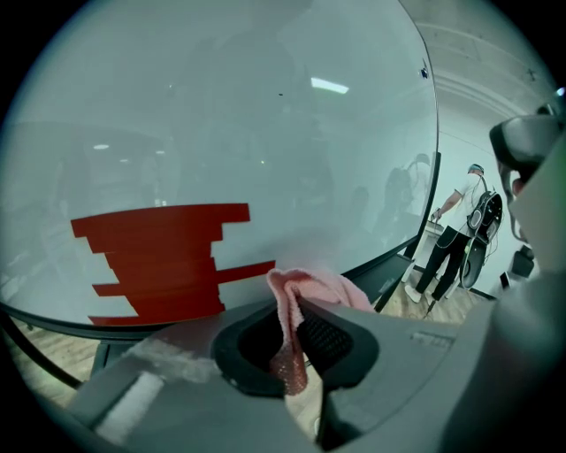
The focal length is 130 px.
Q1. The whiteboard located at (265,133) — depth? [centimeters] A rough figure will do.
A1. 7 centimeters

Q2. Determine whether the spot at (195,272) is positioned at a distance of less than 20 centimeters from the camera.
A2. yes

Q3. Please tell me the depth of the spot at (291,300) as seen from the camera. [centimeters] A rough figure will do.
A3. 10 centimeters

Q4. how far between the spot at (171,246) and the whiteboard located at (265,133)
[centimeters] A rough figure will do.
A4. 9 centimeters

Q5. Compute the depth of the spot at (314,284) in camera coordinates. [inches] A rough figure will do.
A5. 4 inches

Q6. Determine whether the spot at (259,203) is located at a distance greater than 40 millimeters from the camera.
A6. yes

